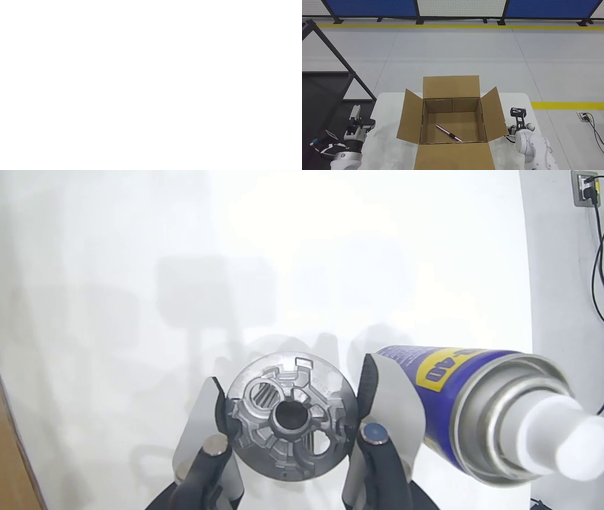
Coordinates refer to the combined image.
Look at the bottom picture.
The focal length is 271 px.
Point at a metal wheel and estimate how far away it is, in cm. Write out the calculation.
Location: (287, 426)
Edges: (292, 352), (292, 480)
Size in pixels = 480 − 352 = 128 px
Physical size ≈ 5.1 cm
Distance from the camera = focal length × physical size ÷ size in pixels = 271 × 5.1 ÷ 128 = 10.8 cm
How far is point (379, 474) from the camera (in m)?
0.071
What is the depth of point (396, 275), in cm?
16.7
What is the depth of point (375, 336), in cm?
17.2
